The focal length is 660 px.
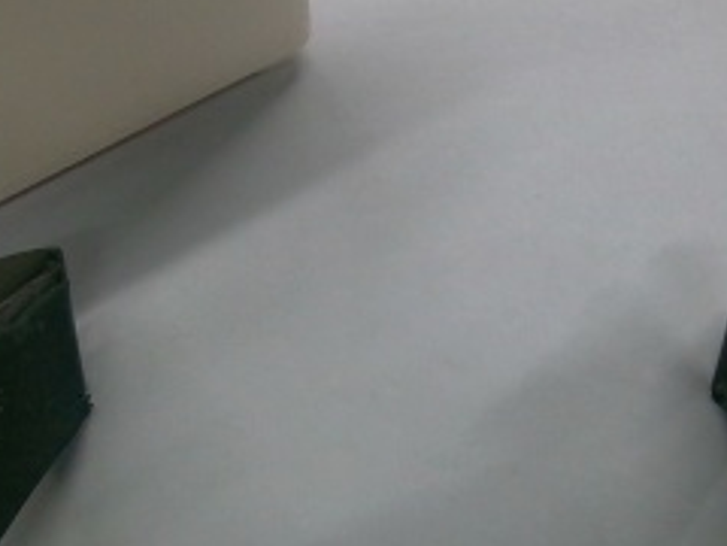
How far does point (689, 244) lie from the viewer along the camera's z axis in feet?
0.356

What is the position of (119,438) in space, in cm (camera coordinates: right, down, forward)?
(-3.0, 2.1, 8.1)

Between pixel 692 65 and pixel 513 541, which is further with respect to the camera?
pixel 692 65

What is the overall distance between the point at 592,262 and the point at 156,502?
0.245ft

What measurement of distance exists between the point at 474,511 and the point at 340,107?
0.232 ft

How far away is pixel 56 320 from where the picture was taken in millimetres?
76

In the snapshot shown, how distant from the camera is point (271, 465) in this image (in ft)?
0.296

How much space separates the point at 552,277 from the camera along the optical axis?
105mm

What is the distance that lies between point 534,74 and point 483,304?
1.90 inches

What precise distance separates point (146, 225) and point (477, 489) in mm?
65

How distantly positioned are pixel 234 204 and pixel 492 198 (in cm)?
4.3

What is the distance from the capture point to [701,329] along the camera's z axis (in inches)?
4.02

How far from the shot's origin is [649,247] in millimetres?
108

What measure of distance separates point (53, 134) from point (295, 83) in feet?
0.138

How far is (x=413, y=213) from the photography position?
0.109 m

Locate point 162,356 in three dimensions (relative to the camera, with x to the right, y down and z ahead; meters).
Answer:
(-0.030, 0.012, 0.097)

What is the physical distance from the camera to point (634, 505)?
9.0 cm

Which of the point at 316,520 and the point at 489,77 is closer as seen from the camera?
the point at 316,520

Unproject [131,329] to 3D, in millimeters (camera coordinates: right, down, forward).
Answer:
(-35, 9, 98)

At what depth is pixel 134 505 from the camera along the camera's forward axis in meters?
0.080

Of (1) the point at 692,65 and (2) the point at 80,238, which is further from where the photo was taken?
(1) the point at 692,65
